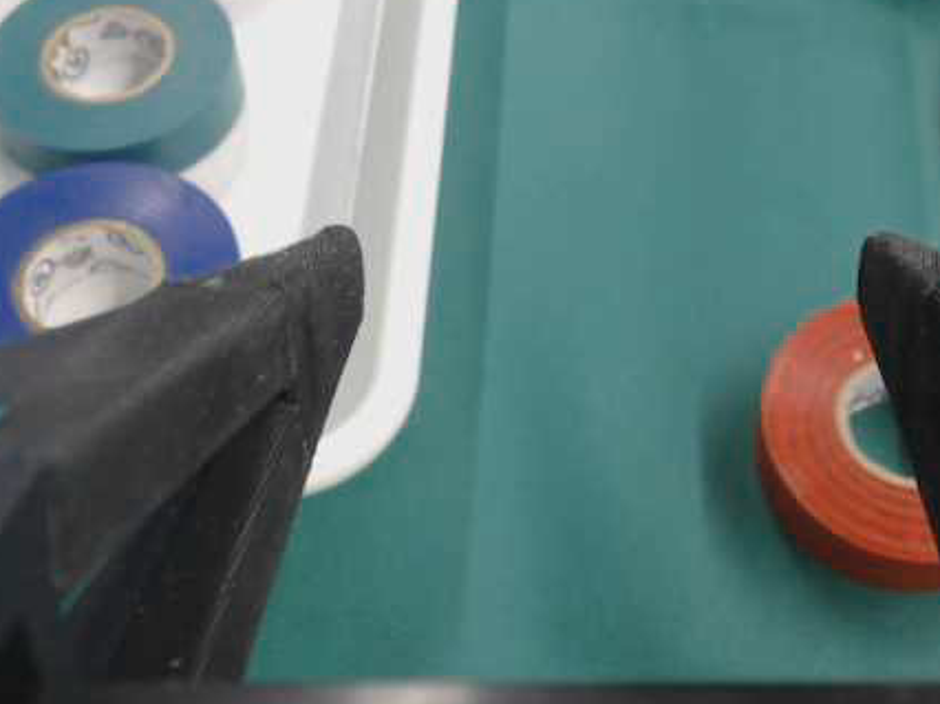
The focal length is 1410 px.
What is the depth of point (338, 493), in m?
0.345
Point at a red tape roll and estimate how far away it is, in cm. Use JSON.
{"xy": [852, 513], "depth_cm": 33.0}
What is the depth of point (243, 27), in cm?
43.4
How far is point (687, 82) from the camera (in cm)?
43.3
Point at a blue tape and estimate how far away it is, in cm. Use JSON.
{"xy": [73, 34], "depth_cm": 40.6}
